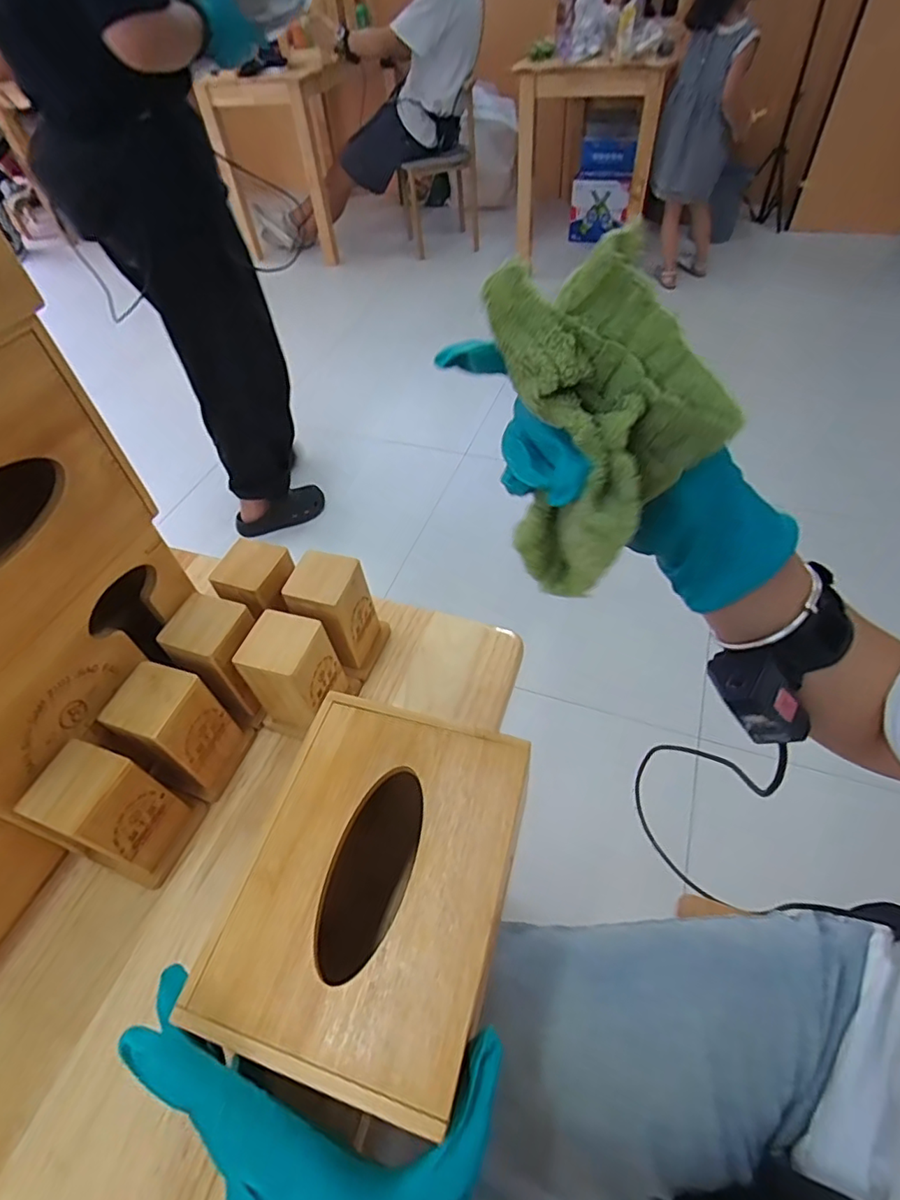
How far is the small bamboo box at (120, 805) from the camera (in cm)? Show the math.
Opposite edges: (40, 774), (186, 845)
Real size ≈ 9.7 cm
Size in the image = √((186 - 40)² + (845 - 774)²) = 162 px
Focal length ≈ 560 px
Depth = focal length · real size / size in the image = 560 · 9.7 / 162 = 33.5 cm
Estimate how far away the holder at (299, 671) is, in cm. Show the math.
Opposite edges: (257, 619), (314, 718)
Real size ≈ 7.7 cm
Size in the image = √((314 - 257)² + (718 - 619)²) = 114 px
Depth = focal length · real size / size in the image = 560 · 7.7 / 114 = 37.8 cm
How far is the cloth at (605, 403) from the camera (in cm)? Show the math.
Opposite edges: (493, 272), (634, 537)
Real size ≈ 12.9 cm
Size in the image = √((634 - 493)² + (537 - 272)²) = 300 px
Depth = focal length · real size / size in the image = 560 · 12.9 / 300 = 24.1 cm
